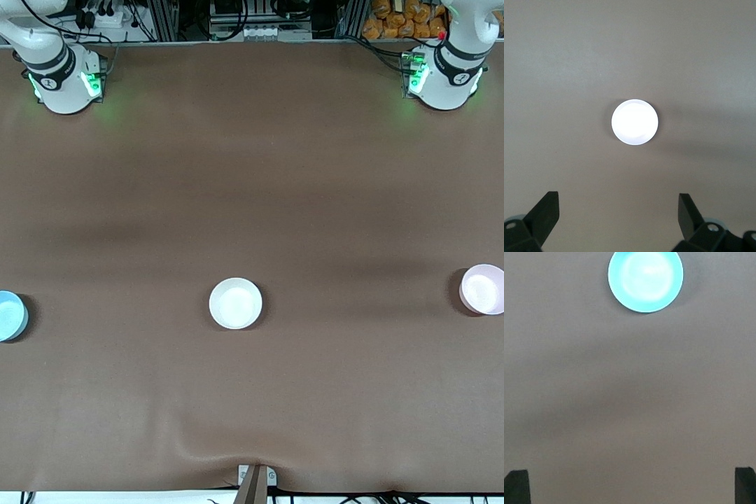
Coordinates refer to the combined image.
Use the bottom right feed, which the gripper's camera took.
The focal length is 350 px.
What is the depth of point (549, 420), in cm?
64.9
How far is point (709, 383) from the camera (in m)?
0.630
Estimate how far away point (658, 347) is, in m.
0.623
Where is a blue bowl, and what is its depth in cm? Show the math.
Position in the image: (645, 275)
Edges: (608, 274), (683, 274)
Size in the image = 683 − 608 = 75 px
Real size ≈ 12.5 cm
Distance from the camera = focal length × real size / size in the image = 350 × 12.5 / 75 = 58.3 cm
